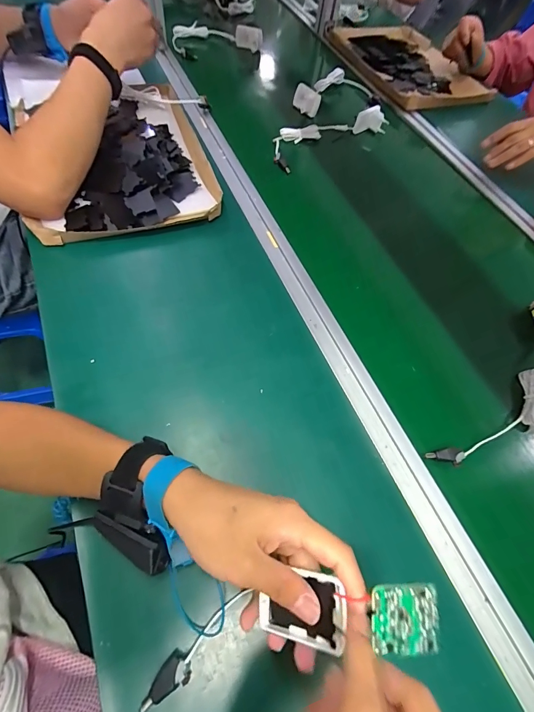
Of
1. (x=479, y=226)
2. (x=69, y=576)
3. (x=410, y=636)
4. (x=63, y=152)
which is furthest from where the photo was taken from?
(x=479, y=226)

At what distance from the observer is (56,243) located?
1.520 feet

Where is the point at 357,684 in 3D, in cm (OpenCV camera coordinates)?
(4.1, 15.0, 15.8)

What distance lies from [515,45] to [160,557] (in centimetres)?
141.0

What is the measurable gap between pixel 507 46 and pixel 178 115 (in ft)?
3.137

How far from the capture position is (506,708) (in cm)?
28.1

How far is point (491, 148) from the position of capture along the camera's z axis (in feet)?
2.106

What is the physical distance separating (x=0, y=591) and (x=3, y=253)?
55.7 cm

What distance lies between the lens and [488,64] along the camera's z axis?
2.890ft

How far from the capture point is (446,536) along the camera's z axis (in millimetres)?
340

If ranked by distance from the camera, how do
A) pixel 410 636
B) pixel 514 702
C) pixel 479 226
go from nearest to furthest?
pixel 410 636, pixel 514 702, pixel 479 226

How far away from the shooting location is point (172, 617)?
0.291 m

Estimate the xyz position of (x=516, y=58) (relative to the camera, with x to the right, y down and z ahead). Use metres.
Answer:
(0.666, -0.794, 0.927)

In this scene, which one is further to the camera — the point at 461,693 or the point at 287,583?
the point at 461,693

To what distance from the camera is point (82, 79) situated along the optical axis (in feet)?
1.522

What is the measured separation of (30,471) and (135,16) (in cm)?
64.9

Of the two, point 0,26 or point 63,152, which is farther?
point 0,26

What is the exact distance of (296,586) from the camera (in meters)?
0.220

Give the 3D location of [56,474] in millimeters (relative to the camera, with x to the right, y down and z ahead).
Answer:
(-171, 97, 284)

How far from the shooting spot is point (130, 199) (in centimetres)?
48.9

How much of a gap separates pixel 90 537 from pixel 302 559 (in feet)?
0.652

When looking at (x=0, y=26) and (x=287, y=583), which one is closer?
(x=287, y=583)

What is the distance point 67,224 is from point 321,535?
496mm
